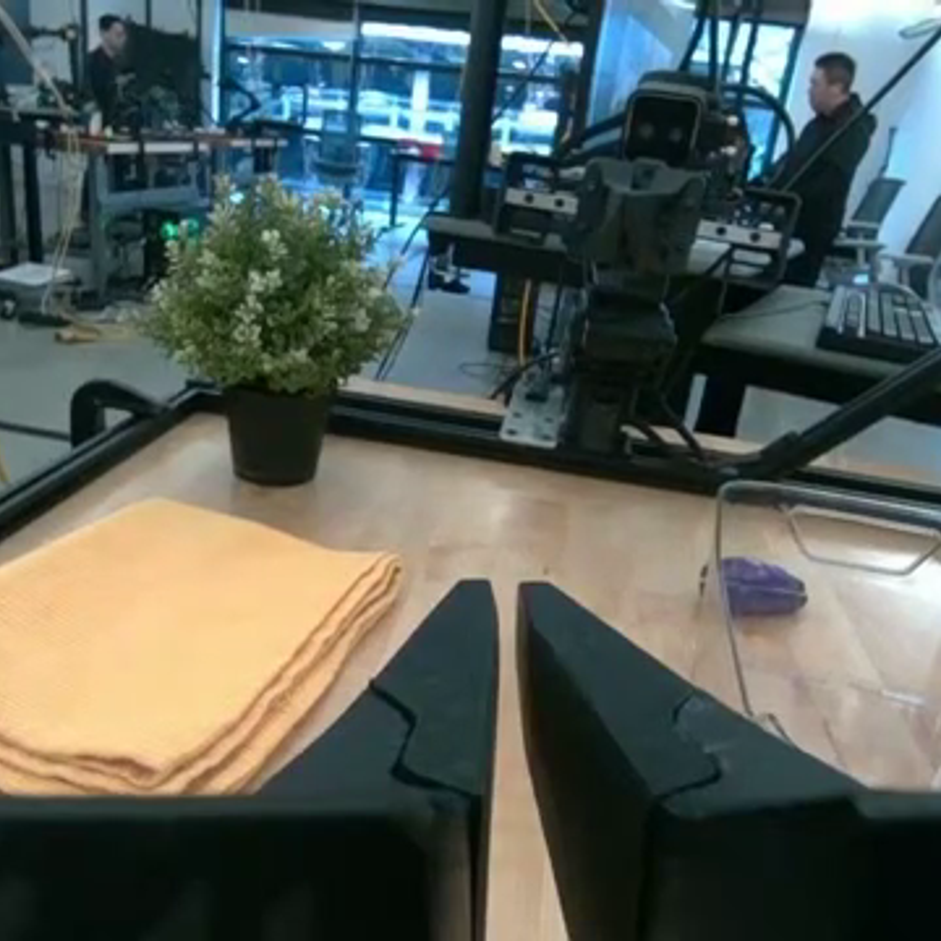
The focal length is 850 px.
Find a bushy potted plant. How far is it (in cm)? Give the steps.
Pixel: (275, 317)
Edges: (168, 266), (351, 373)
Size in the image = √((351 − 168)² + (373 − 266)²) = 212 px
Real size ≈ 14.1 cm
Depth = focal length × real size ÷ size in the image = 850 × 14.1 ÷ 212 = 56.5 cm
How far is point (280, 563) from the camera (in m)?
0.500
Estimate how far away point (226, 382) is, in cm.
56.2
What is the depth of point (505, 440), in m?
0.737
